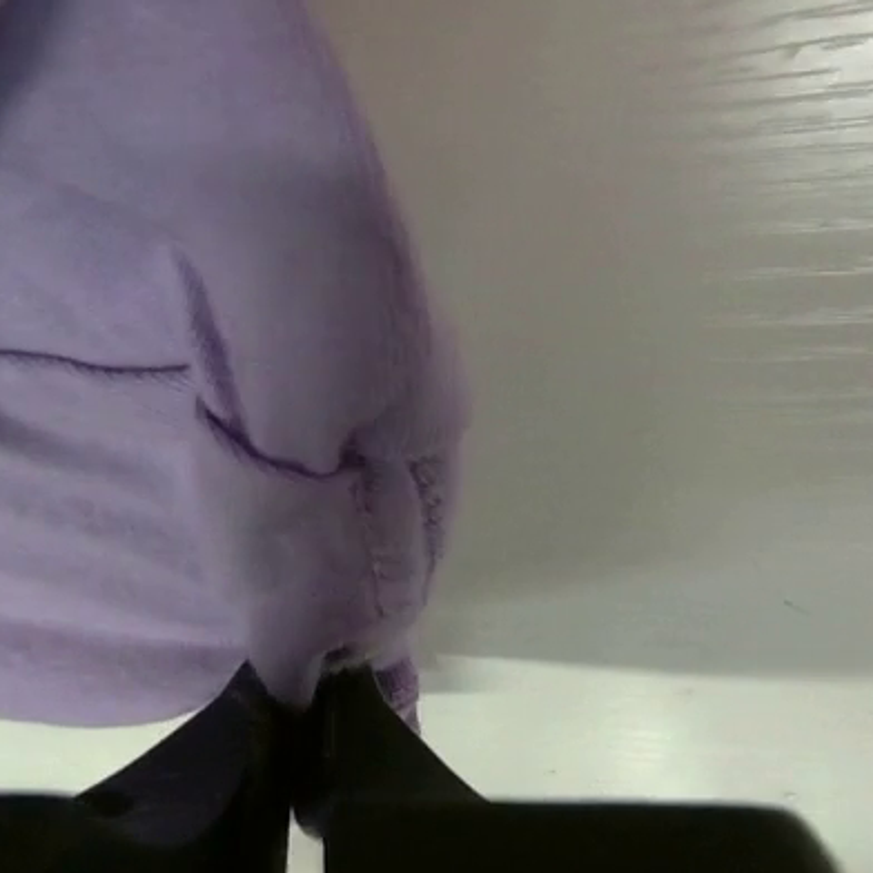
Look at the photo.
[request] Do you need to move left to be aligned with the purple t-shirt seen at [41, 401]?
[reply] Yep
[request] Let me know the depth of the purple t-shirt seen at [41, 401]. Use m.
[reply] 0.114 m
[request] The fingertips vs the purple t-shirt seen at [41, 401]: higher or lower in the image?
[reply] Lower
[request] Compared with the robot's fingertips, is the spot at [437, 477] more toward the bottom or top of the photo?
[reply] Top
